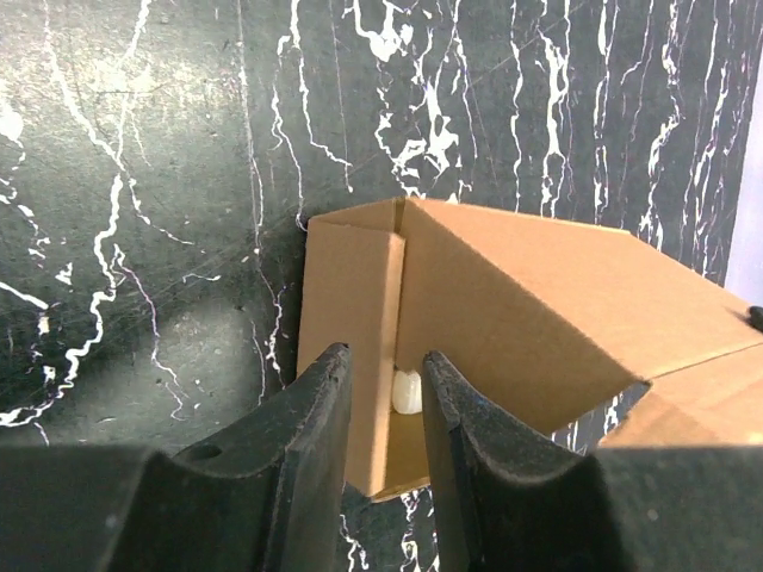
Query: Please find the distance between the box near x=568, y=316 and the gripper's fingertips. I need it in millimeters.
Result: 52 mm, roughly.
